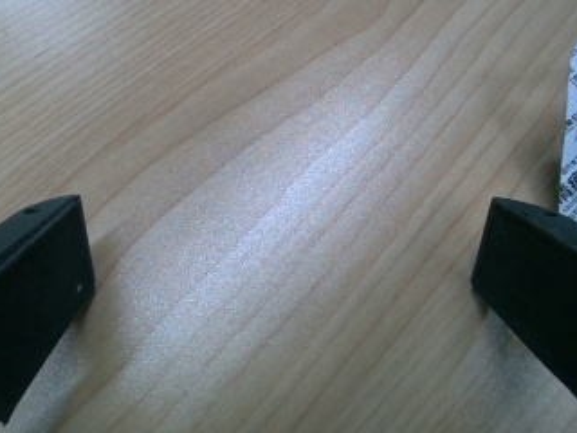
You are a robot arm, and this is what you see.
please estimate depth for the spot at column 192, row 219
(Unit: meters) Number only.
0.102

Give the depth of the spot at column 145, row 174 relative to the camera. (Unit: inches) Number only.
4.2

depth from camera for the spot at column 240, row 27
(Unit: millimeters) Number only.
129

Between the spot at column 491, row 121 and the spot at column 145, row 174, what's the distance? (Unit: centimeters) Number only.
10.3

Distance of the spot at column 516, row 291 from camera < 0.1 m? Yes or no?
Yes.

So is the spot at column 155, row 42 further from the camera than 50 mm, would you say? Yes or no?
Yes.

